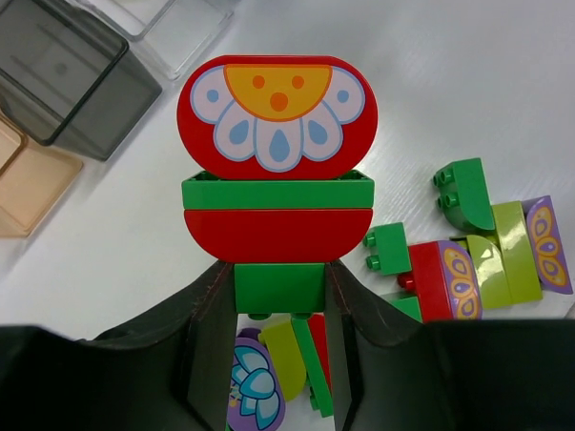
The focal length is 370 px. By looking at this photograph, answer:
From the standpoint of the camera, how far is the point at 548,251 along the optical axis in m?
0.228

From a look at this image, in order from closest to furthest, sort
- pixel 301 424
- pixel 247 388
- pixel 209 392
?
pixel 209 392 < pixel 247 388 < pixel 301 424

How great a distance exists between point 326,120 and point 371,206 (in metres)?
0.032

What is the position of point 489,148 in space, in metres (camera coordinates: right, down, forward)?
(0.147, -0.049, 0.265)

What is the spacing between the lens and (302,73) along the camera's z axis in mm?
114

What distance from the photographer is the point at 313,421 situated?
25.7 centimetres

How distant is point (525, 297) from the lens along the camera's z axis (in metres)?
0.227

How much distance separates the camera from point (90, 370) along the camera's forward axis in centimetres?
4.6

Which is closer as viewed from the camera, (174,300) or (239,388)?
(174,300)

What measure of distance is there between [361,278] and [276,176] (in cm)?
16.4

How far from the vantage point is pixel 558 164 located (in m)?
0.260

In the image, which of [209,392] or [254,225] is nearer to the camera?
[209,392]

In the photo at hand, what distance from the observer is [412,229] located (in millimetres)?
264

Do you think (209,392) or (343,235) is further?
(343,235)

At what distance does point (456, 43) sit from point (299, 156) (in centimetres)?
22.6

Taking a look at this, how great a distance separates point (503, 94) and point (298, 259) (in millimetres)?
233

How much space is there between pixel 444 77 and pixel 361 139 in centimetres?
19.6

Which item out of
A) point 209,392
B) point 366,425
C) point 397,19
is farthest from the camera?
point 397,19

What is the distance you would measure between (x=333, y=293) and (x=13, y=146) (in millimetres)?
300

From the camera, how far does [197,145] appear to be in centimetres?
11.7

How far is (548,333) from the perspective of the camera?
32 millimetres

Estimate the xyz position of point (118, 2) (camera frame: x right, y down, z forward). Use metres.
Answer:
(-0.133, -0.168, 0.296)

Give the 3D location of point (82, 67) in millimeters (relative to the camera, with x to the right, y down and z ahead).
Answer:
(-159, -115, 292)
